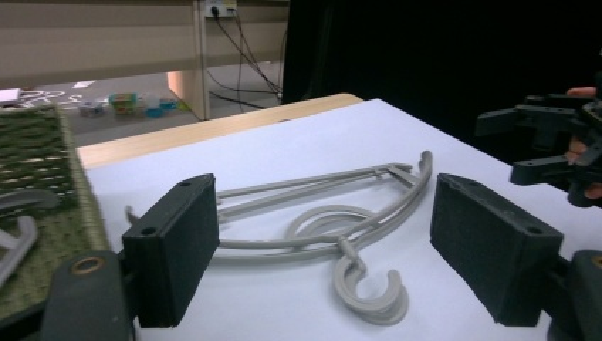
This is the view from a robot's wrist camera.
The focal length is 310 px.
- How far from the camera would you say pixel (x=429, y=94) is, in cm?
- It's 112.9 cm away.
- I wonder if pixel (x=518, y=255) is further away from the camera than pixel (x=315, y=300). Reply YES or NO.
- NO
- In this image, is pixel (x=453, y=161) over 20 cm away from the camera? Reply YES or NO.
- YES
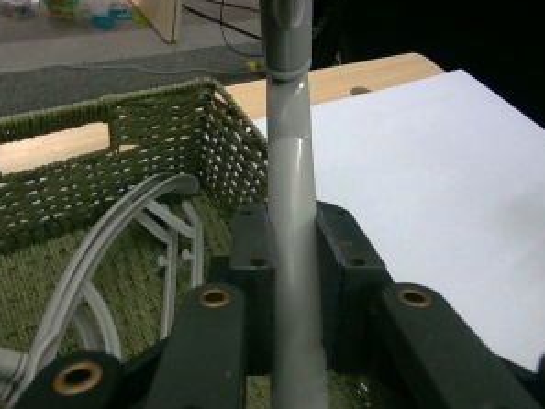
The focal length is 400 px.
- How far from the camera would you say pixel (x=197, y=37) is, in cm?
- It's 185.6 cm away.
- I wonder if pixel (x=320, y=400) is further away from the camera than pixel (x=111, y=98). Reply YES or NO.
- NO
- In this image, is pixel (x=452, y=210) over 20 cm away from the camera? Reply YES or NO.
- YES
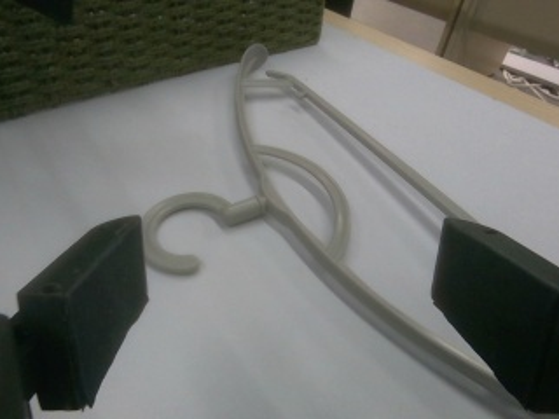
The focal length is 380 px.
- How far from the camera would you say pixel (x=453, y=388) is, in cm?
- It's 18.1 cm away.
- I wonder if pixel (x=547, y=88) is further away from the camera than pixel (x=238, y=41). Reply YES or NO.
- YES
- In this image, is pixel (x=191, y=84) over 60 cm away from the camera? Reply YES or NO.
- NO
